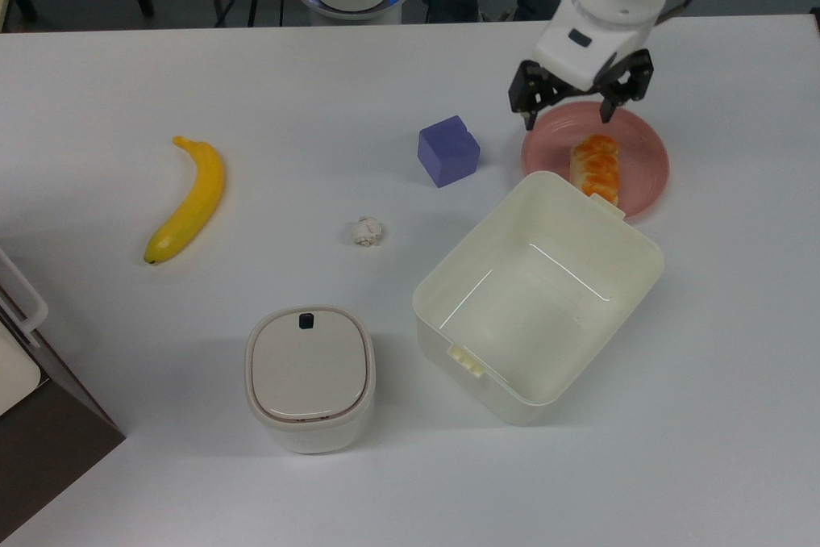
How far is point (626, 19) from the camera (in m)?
0.644
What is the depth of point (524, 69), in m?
0.773
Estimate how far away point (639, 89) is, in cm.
80.5
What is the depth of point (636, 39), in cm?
67.7
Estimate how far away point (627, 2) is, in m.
0.627
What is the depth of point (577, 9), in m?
0.664
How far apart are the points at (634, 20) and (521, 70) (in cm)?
15.5
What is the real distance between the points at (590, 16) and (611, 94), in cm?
15.9
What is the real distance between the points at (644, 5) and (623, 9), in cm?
1.9
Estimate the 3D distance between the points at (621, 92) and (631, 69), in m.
0.044
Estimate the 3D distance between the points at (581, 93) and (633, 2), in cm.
17.6
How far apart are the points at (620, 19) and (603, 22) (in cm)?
1.5
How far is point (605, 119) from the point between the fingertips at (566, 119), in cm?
4.5
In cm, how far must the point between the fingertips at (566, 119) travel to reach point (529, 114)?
5.7
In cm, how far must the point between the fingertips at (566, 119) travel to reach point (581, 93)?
6.7
